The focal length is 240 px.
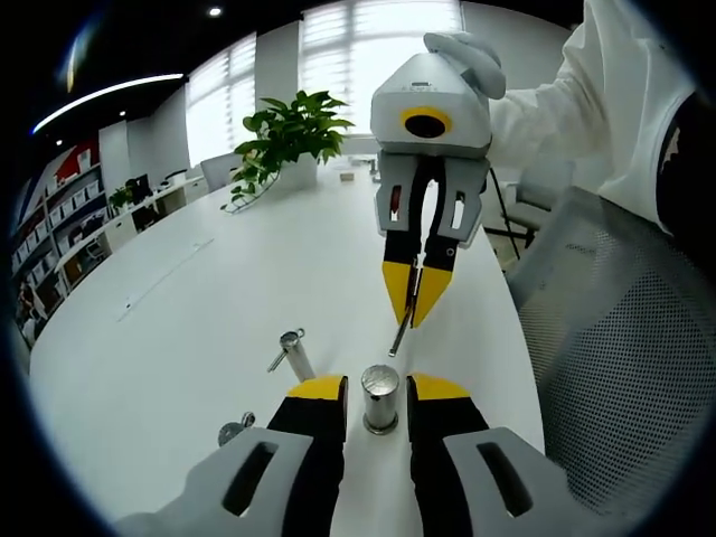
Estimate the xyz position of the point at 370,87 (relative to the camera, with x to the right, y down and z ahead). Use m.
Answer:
(-0.026, -1.811, 1.800)

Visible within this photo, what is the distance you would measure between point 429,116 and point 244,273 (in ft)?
1.07

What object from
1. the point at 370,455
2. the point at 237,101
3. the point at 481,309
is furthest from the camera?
the point at 237,101

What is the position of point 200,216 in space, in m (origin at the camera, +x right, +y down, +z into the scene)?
(-0.579, -0.189, 0.623)

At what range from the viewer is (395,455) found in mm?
126

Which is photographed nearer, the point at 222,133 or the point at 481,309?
the point at 481,309

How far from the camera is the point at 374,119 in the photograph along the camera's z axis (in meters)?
0.12

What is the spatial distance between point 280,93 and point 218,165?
1.47m

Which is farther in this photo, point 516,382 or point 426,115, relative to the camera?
point 516,382

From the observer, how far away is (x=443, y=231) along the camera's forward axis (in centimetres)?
15.3

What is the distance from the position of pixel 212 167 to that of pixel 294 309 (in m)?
1.56

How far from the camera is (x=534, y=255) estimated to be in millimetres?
255

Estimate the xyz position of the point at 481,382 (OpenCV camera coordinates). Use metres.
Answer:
(0.092, 0.094, 0.172)

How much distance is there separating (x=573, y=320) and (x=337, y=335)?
251 millimetres

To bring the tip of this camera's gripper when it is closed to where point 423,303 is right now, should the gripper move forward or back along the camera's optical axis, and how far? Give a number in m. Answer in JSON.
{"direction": "forward", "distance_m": 0.044}

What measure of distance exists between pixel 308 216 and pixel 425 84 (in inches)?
18.06

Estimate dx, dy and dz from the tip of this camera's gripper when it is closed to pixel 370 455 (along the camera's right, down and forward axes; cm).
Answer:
(-0.5, 6.7, 1.1)

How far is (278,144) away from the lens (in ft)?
2.03

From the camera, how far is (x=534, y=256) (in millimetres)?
255

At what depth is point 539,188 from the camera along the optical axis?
5.177 feet

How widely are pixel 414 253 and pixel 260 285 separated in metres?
0.23

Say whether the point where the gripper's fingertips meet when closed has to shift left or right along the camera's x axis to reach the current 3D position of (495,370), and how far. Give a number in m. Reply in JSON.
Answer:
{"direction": "right", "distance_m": 0.105}

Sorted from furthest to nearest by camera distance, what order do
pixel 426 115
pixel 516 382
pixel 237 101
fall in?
pixel 237 101 > pixel 516 382 > pixel 426 115

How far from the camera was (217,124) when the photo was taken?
234.6cm

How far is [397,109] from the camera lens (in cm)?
10.2

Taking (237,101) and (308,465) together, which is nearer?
(308,465)

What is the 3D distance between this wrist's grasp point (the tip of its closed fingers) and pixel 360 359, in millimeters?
88
